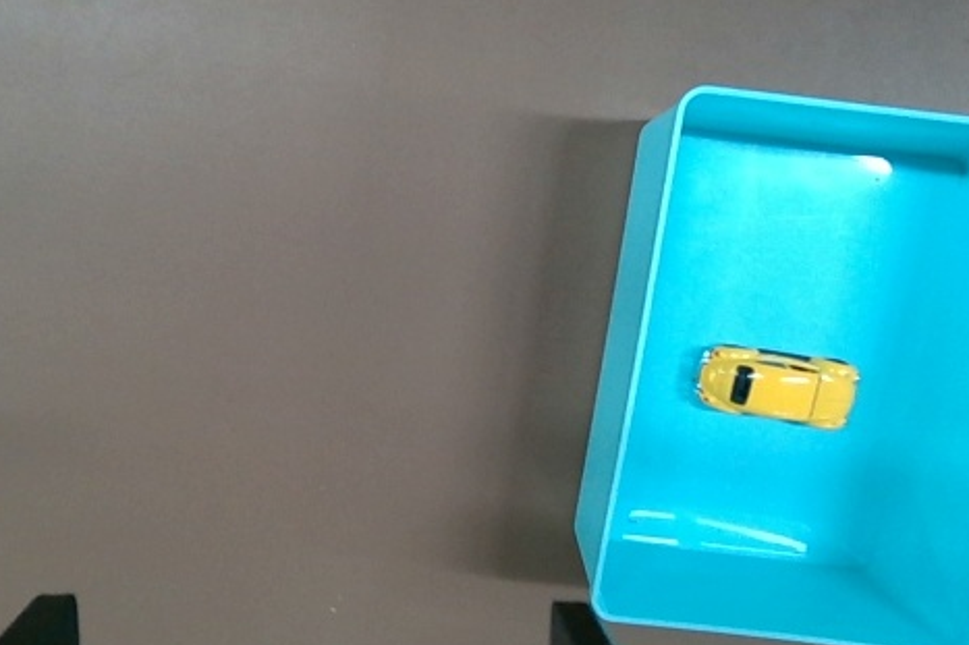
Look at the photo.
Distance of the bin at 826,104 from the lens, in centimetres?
43.6
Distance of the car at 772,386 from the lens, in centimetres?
53.5
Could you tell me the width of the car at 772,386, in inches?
1.7
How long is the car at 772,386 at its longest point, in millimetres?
104
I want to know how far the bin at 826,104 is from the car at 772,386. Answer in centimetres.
19.1
